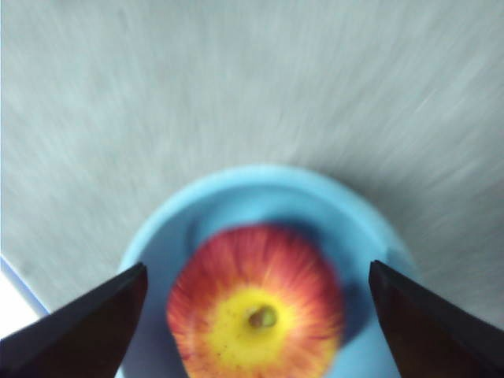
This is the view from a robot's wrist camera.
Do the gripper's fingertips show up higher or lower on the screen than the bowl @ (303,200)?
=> In the image, the gripper's fingertips appear lower than the bowl @ (303,200).
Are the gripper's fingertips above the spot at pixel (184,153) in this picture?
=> No.
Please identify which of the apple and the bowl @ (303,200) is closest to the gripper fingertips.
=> I'd say the apple.
